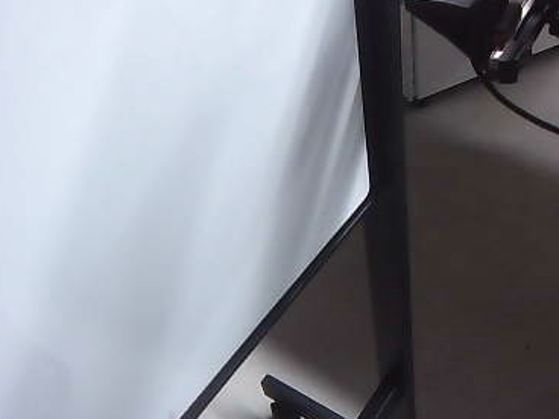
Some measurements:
Has the whiteboard at 23,141 got more than 0.18 m of space between it and the camera? Return a boolean. -> True
camera to the small caster at 286,415 longer than camera to pixel 303,283? Return a boolean. -> True
Quick one: depth of pixel 44,84? (in metres) Answer in a sentence. -> I'd say 0.303 m.
Is the floor at 511,342 farther from the camera than pixel 88,251, or is it the other way around? Answer in a sentence. -> The floor at 511,342 is further away.
